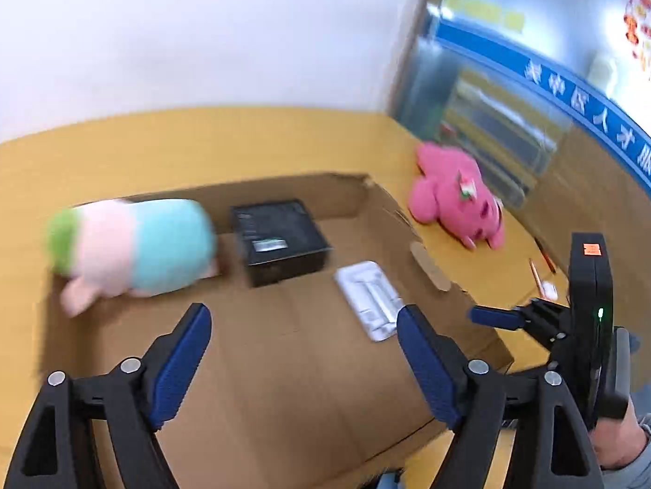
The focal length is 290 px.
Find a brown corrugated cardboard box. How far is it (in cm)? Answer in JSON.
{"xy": [296, 407], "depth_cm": 23.9}
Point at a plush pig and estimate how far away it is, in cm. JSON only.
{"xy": [112, 247], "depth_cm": 22.4}
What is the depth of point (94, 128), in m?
0.56
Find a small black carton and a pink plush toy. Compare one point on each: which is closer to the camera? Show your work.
Small black carton: pixel (280, 242), depth ≈ 33.2 cm
Pink plush toy: pixel (451, 192), depth ≈ 47.9 cm
Depths: 33.2 < 47.9
Closer to the camera: small black carton
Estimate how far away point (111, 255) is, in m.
0.23
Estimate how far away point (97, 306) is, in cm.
25.6
